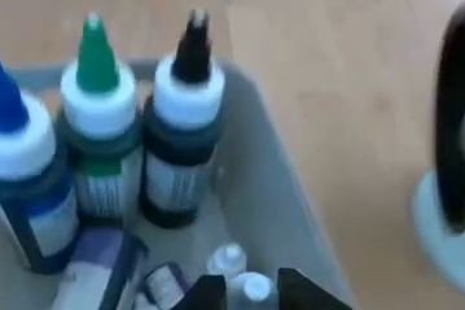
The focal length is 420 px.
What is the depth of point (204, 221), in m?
0.24
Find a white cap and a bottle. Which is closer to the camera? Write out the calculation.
White cap: at (185, 103), depth ≈ 15.9 cm
Bottle: at (18, 157), depth ≈ 13.6 cm
Comparison: 13.6 < 15.9
Closer to the camera: bottle
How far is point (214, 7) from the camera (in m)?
0.35
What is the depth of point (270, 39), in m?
0.34
